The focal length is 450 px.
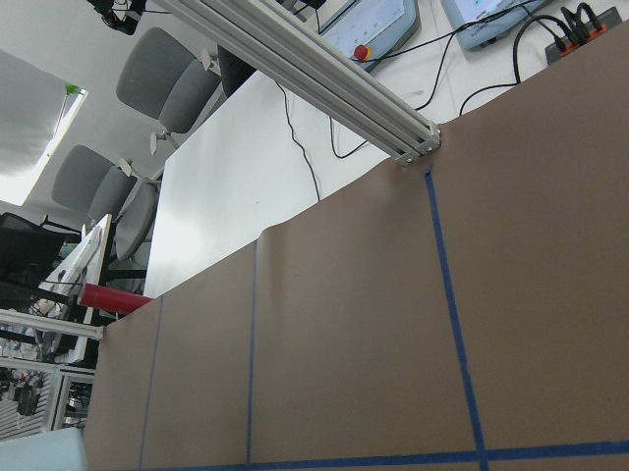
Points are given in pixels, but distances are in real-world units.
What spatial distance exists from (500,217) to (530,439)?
0.750 feet

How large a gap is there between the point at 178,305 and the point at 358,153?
54.5 centimetres

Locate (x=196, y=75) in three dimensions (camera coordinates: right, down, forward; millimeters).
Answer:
(-608, -810, 2310)

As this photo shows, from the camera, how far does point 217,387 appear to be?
2.745 feet

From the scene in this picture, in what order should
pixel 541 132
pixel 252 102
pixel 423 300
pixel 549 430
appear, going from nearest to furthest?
pixel 549 430 < pixel 541 132 < pixel 423 300 < pixel 252 102

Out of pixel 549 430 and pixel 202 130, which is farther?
pixel 202 130

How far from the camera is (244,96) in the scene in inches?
55.16

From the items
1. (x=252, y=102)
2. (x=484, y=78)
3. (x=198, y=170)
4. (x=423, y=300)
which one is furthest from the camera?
(x=198, y=170)

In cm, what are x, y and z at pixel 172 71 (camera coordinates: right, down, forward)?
(-73.8, -84.1, 234.3)

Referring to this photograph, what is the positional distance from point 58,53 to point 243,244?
2431mm

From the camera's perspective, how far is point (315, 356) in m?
0.666

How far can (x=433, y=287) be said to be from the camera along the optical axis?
550mm

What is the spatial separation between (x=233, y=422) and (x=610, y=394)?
22.68 inches

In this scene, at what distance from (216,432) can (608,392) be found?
0.627m

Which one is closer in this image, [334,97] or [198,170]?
[334,97]

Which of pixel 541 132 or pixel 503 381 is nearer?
pixel 503 381

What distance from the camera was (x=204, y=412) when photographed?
84.5cm

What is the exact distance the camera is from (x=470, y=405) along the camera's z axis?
472 millimetres

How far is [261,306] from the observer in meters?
0.808

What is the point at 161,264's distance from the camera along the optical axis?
1485mm

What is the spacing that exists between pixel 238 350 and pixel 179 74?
1.945m

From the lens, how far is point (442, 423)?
0.489 meters

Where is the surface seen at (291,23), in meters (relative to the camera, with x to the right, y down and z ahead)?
(-0.024, -0.210, 0.452)
